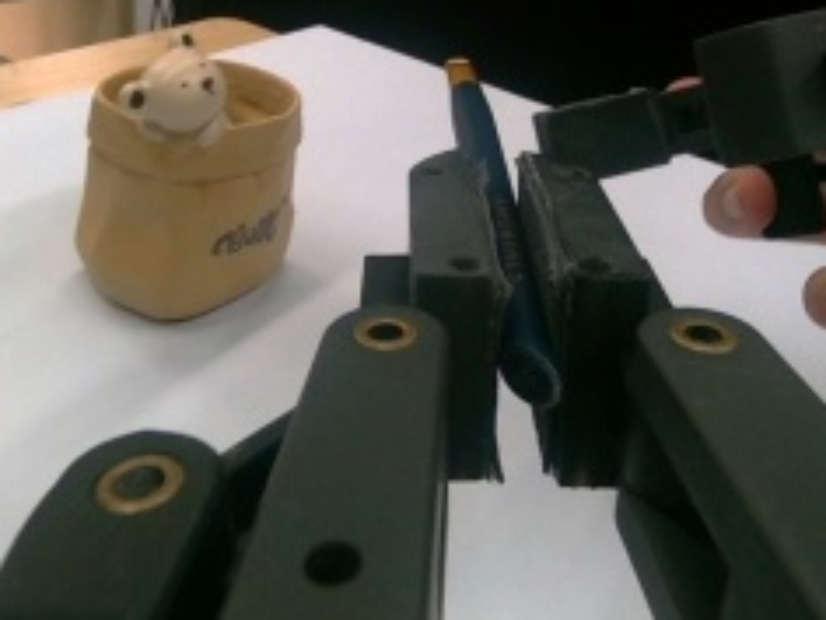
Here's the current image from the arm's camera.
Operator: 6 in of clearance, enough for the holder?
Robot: yes
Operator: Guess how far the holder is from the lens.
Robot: about 10.3 in
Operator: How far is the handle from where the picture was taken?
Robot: about 5.1 in
